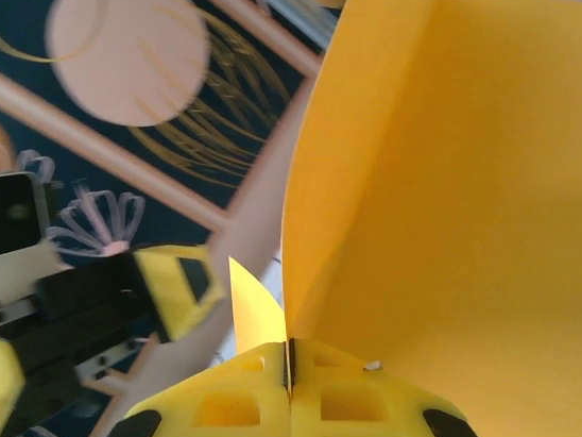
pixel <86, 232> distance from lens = 70.5 cm
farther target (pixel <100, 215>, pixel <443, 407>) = pixel <100, 215>
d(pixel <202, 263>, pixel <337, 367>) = 15.0 cm
